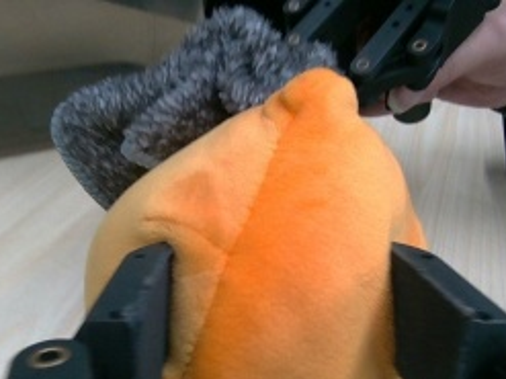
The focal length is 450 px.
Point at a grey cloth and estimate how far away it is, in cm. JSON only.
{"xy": [134, 117], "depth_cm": 16.2}
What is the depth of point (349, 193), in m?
0.091
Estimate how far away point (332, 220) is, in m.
0.089
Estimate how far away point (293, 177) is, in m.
0.094
